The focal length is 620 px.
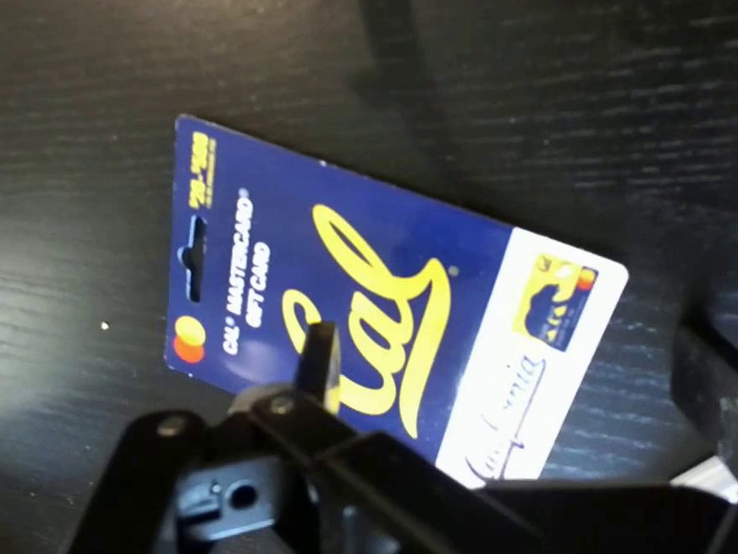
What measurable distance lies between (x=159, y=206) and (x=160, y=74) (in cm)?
4.2

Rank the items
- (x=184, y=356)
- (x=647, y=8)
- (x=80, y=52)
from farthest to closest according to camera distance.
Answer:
(x=184, y=356) → (x=80, y=52) → (x=647, y=8)

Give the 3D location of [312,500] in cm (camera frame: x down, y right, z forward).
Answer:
(3.6, -0.9, 10.1)

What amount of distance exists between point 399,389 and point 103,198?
0.118 meters

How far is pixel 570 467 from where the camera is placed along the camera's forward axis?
0.184m

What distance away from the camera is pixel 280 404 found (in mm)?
115

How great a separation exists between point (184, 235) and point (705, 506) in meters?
0.166

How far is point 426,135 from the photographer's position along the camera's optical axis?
163mm

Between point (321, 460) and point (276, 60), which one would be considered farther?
point (276, 60)

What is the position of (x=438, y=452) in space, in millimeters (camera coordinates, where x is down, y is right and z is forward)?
(57, 23, 200)

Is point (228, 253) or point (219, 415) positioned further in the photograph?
point (219, 415)

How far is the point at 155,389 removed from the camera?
0.242 m

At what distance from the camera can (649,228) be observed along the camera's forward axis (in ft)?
0.493

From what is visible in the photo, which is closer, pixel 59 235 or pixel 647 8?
pixel 647 8

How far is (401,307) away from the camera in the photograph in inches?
7.24

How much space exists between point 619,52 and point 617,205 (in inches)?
1.40

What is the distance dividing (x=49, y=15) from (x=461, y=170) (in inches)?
5.29

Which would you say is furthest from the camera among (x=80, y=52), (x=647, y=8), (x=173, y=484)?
(x=80, y=52)

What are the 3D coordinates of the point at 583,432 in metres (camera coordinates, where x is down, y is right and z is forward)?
(0.045, 0.063, 0.178)

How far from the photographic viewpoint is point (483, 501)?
0.268ft

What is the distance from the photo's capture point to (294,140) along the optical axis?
17.8 centimetres

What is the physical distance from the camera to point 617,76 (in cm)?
14.0

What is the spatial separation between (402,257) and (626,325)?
0.063 m
